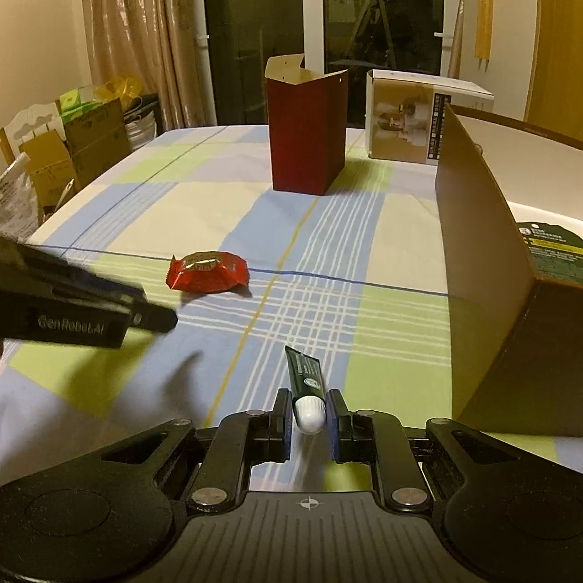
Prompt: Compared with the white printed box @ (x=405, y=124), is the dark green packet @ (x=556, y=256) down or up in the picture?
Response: down

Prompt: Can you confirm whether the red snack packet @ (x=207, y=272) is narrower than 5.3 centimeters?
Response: yes

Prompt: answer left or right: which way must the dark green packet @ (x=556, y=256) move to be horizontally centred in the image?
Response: left

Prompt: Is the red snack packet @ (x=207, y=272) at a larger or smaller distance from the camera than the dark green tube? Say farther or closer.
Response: farther

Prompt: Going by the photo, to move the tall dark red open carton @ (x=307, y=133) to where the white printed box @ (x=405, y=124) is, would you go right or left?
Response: right

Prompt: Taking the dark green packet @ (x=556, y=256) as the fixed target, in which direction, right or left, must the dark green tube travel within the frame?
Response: right

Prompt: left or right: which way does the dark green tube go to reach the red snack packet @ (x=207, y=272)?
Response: left

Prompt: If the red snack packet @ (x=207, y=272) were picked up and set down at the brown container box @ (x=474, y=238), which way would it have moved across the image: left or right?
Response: right

